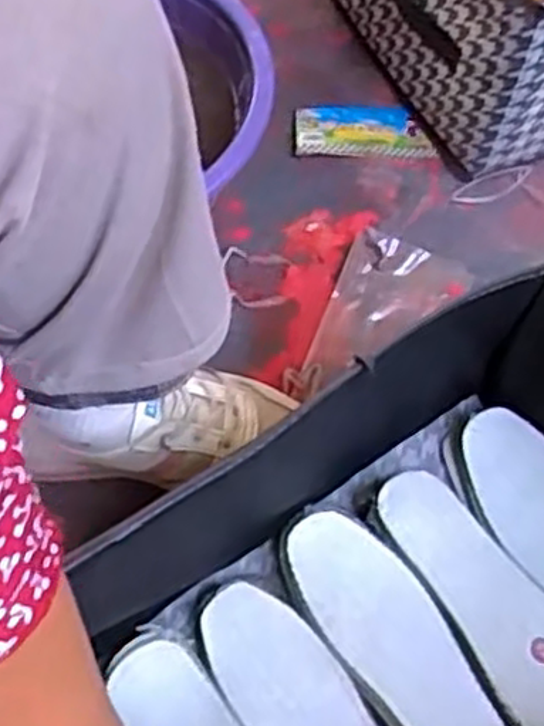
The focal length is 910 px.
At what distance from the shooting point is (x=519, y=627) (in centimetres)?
57.5

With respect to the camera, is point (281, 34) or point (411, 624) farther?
point (281, 34)

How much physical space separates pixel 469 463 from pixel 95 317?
0.334 meters

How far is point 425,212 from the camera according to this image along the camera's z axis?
0.755 m

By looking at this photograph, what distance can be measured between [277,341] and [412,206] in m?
0.172

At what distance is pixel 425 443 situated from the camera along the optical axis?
663 mm

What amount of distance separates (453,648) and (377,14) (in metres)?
0.537

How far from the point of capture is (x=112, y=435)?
0.576m

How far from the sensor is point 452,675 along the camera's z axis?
1.852 ft

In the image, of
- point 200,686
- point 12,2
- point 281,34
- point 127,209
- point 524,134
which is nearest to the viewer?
point 12,2

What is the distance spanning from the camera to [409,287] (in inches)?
28.14

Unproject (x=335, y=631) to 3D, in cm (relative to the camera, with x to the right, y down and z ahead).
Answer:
(4.0, 16.4, 57.0)

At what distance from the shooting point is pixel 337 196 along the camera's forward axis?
2.525 feet

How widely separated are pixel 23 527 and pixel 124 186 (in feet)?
0.392

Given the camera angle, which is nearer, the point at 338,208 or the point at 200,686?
the point at 200,686

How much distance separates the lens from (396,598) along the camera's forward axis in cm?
58.1

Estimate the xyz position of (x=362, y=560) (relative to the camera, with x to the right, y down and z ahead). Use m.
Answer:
(0.058, 0.125, 0.588)

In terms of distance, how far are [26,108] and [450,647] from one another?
44.2cm

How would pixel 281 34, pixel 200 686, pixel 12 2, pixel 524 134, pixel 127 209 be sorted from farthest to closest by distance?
pixel 281 34
pixel 524 134
pixel 200 686
pixel 127 209
pixel 12 2

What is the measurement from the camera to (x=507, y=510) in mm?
637

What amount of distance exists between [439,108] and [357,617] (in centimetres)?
42.6

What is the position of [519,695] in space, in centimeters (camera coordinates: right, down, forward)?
(14.9, 19.9, 55.9)
